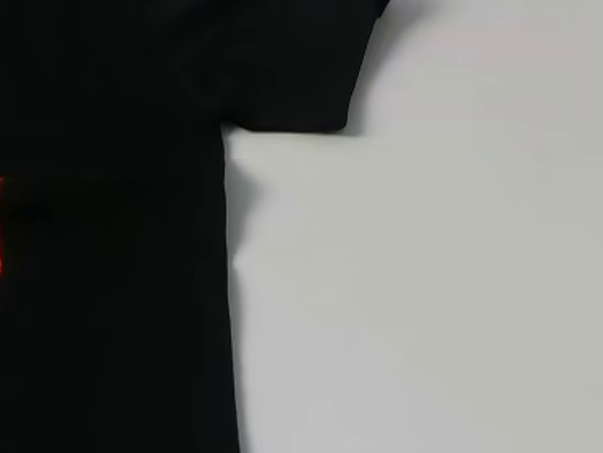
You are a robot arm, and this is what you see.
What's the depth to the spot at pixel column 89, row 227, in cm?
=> About 46.6 cm from the camera.
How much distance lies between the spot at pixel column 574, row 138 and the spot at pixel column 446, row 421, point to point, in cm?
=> roughly 18.8 cm
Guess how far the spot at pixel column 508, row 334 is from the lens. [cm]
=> Close to 43.4 cm.
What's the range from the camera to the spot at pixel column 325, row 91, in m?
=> It's roughly 0.532 m from the lens.
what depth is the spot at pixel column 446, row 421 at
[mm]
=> The camera is 405 mm from the spot at pixel column 446, row 421.
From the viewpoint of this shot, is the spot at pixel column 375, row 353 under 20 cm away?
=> No.
